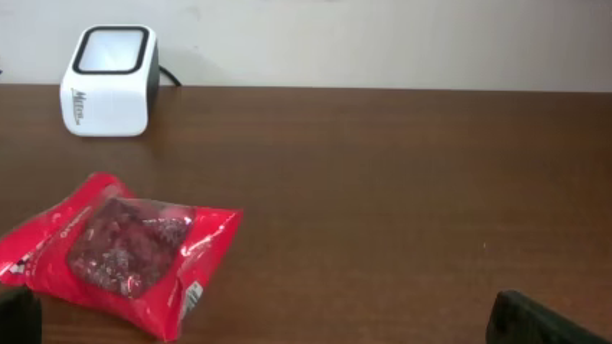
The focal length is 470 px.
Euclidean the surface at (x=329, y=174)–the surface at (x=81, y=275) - 9.5 inches
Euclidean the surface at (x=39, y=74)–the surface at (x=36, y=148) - 7.3 inches
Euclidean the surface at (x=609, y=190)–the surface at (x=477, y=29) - 9.8 inches
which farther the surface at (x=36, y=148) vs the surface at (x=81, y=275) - The surface at (x=36, y=148)
